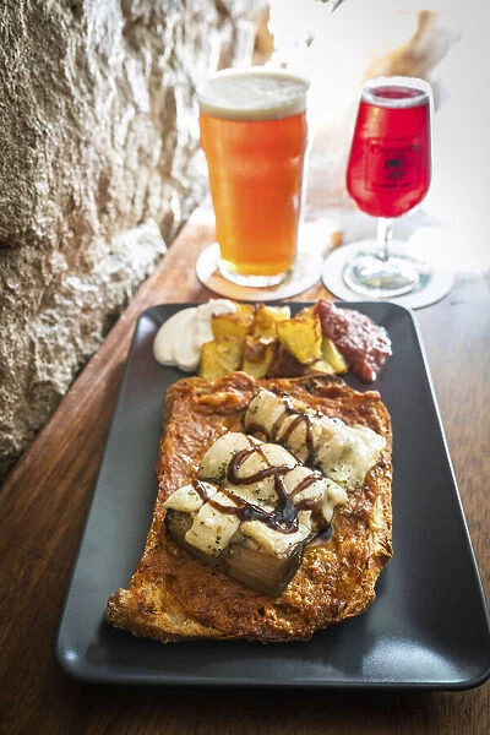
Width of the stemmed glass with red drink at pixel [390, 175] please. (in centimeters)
5.5 centimeters.

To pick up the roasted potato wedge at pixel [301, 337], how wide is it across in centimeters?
2.6 centimeters.

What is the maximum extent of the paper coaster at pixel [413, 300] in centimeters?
9.4 centimeters.

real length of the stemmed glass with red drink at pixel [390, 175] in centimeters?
14.9 centimeters.

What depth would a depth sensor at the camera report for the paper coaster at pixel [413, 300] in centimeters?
70.4 centimeters.

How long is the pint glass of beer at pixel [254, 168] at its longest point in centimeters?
15.1 centimeters.

